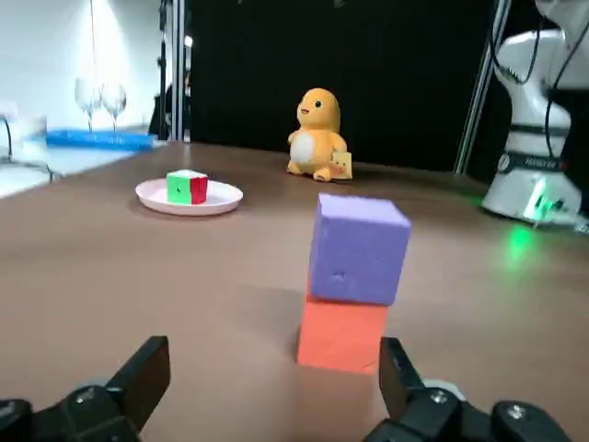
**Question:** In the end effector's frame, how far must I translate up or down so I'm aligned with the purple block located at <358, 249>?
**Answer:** You'd move 2.4 cm up.

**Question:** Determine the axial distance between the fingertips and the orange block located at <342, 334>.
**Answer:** About 10.3 cm, forward only.

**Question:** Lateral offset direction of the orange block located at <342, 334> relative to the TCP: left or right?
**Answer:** Right, that's it.

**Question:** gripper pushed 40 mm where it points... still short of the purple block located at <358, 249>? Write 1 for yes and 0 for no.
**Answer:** 1

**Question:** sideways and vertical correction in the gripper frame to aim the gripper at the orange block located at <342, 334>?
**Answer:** It's 4.1 cm right and 4.3 cm down.

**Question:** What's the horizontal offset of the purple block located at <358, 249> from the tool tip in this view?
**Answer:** It's 4.8 cm right.

